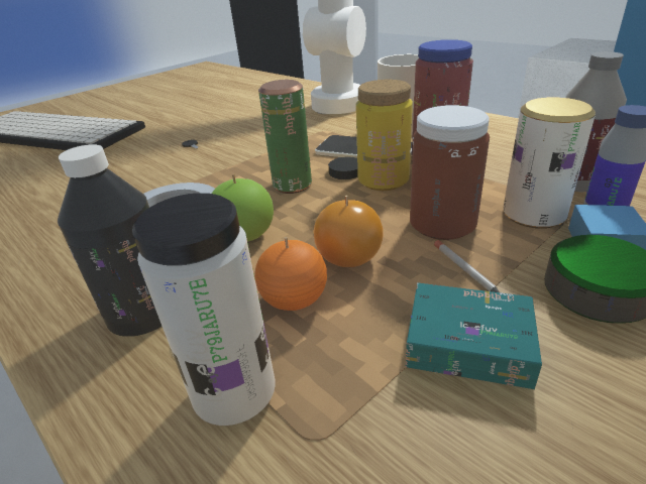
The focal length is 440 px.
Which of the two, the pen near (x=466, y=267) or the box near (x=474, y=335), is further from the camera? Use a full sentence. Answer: Out of the pen near (x=466, y=267) and the box near (x=474, y=335), the one further from the camera is the pen.
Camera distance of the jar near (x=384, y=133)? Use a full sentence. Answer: Measured from the camera, the jar near (x=384, y=133) is 52.3 cm away.
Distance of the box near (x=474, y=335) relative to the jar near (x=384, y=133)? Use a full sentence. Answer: The distance of the jar near (x=384, y=133) from the box near (x=474, y=335) is about 28.3 cm.
